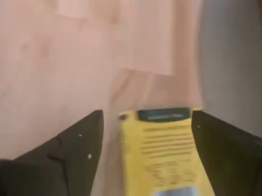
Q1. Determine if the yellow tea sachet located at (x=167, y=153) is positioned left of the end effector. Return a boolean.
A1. false

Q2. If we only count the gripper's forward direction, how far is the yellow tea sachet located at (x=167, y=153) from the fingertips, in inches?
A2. 0.8 inches

